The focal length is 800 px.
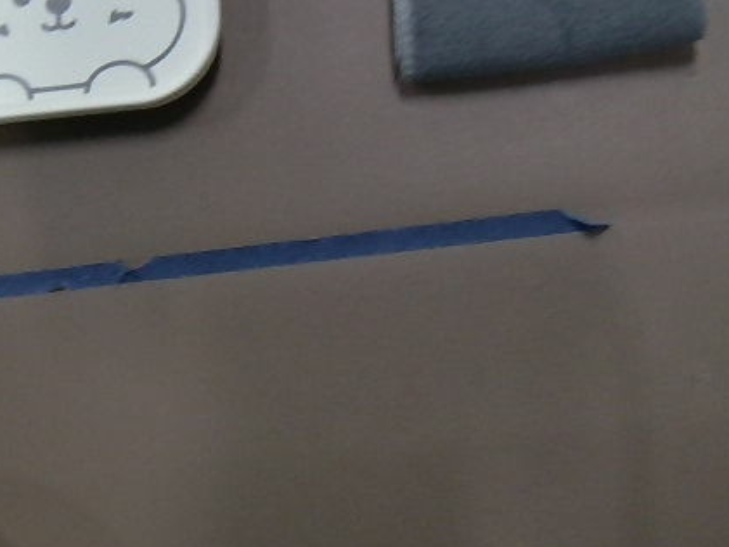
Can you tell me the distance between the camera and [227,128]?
334mm

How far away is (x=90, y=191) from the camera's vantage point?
1.108 ft

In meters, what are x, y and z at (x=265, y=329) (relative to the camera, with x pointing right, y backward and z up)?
(-0.040, -0.324, -0.023)

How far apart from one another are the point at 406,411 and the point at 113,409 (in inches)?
4.71

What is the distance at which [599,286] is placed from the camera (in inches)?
12.27

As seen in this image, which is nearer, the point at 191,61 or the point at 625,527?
the point at 625,527

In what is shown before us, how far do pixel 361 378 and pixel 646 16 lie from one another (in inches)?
7.01

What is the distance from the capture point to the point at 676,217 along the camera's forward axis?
311mm

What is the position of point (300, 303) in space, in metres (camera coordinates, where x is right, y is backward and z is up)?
(-0.026, -0.324, -0.012)

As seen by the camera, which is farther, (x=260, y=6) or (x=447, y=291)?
(x=260, y=6)

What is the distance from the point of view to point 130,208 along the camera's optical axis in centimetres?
33.5

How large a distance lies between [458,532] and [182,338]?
0.437 feet

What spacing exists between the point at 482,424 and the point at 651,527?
0.235ft

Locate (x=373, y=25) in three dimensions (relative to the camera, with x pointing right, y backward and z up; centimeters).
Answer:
(0.4, -33.2, 10.4)

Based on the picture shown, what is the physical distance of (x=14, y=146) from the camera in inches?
13.52

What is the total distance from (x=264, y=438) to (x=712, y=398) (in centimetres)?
17.2

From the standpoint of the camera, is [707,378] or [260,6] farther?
[260,6]

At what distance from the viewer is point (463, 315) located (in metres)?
0.316

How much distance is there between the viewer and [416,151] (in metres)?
0.325

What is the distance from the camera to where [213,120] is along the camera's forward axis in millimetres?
335

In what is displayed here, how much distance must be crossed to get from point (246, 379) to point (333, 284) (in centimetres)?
5.2
